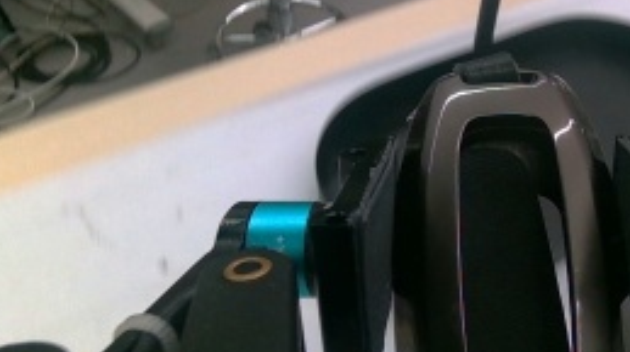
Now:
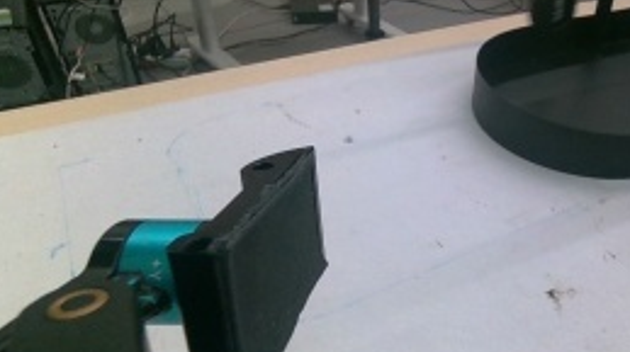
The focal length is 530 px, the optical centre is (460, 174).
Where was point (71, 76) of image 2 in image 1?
out of view
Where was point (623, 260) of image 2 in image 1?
out of view
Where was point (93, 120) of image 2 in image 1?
out of view
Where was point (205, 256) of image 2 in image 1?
on the gripper
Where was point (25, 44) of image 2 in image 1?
out of view
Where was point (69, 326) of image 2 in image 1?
on the gripper
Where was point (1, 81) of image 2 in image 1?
out of view
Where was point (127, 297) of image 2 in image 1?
on the gripper
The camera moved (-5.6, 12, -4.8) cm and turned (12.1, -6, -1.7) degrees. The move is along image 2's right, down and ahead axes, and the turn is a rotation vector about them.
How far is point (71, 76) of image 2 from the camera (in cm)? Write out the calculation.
Same point in image 1: out of view, so can't triangulate
Depth: about 128.4 cm
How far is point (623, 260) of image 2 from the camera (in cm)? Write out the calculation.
Same point in image 1: out of view, so can't triangulate
Depth: about 25.0 cm
